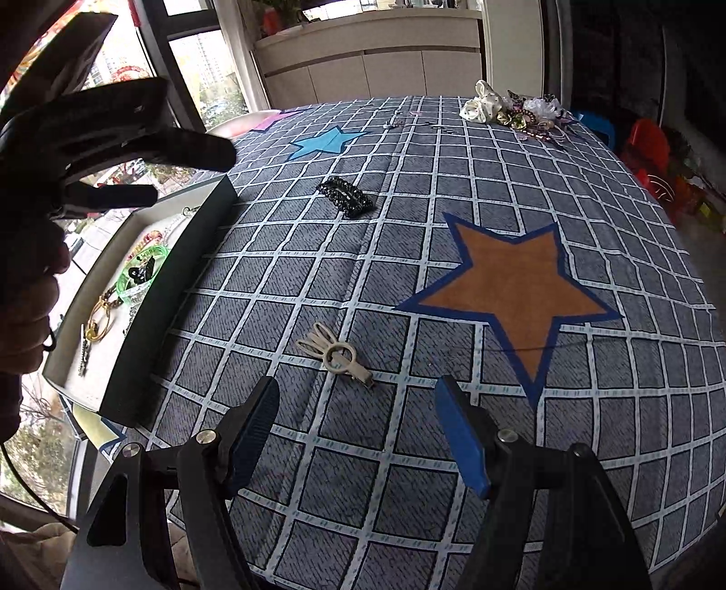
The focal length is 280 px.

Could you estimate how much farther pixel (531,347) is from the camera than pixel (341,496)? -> around 2.3 cm
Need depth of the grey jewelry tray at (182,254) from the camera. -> around 22.0 cm
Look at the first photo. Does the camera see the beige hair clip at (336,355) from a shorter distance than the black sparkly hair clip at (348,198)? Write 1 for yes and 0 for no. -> 1
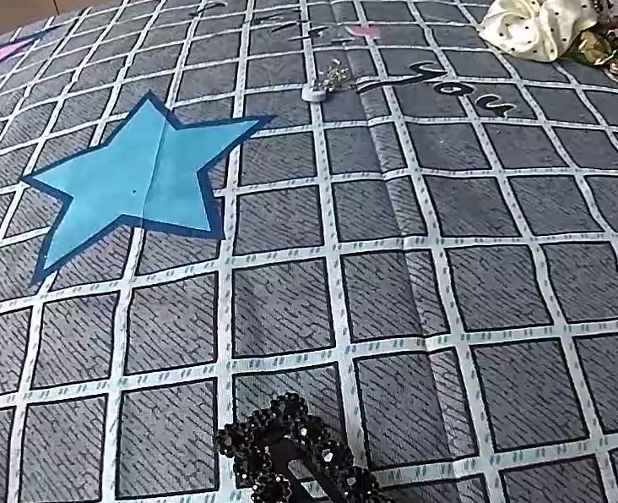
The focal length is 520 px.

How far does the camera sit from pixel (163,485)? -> around 14.0 cm
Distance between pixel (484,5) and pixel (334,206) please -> around 26.7 cm
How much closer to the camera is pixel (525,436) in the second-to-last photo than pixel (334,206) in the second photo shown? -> 9.9 cm
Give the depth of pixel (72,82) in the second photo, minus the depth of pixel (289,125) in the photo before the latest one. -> -14.0 cm
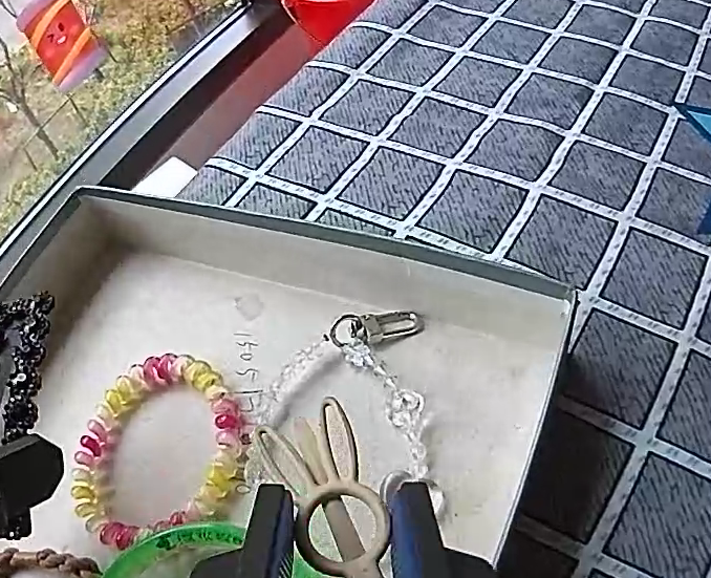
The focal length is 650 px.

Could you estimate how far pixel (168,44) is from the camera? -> around 105.7 cm
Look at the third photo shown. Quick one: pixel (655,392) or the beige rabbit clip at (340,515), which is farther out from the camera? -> pixel (655,392)
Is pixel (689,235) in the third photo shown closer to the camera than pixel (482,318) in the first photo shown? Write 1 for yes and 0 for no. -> 0
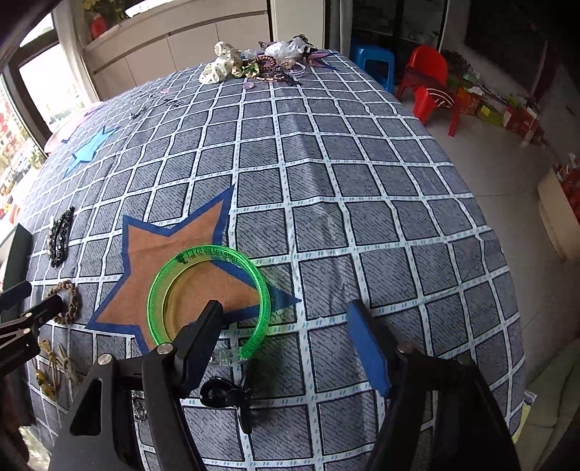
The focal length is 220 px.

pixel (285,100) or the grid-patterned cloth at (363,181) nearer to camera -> the grid-patterned cloth at (363,181)
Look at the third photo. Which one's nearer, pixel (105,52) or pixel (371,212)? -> pixel (371,212)
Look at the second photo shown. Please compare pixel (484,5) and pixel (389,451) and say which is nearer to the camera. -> pixel (389,451)
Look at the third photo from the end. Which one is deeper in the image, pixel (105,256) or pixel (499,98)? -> pixel (499,98)
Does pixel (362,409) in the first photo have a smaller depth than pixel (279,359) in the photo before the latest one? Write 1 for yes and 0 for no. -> 1
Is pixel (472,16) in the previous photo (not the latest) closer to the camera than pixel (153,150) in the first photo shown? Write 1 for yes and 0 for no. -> 0
